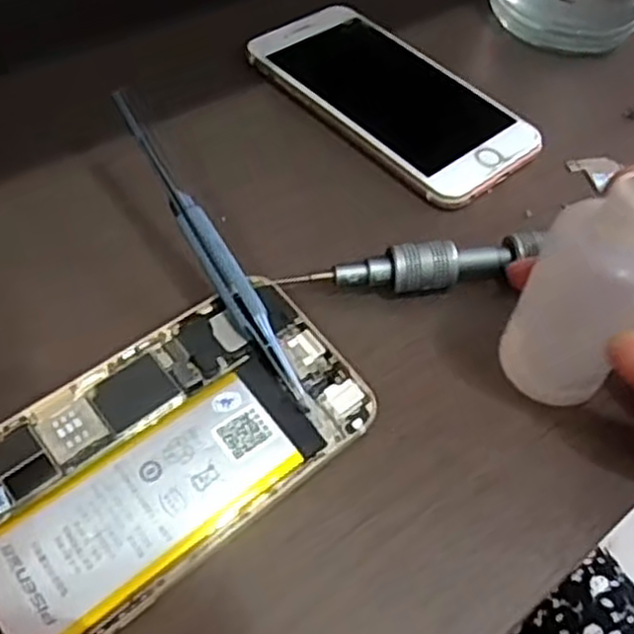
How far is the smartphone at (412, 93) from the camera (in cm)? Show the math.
Edge pixels: (273, 28), (502, 180)
Physical size across the line of sight ≈ 12.5 cm
Size in the image = √((502 - 273)² + (180 - 28)²) = 275 px
Focal length ≈ 750 px
Distance from the camera = focal length × physical size / size in the image = 750 × 12.5 / 275 = 34.1 cm
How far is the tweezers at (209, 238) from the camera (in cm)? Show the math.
Edge pixels: (125, 97), (303, 409)
Physical size across the line of sight ≈ 12.0 cm
Size in the image = √((303 - 125)² + (409 - 97)²) = 359 px
Distance from the camera = focal length × physical size / size in the image = 750 × 12.0 / 359 = 25.1 cm
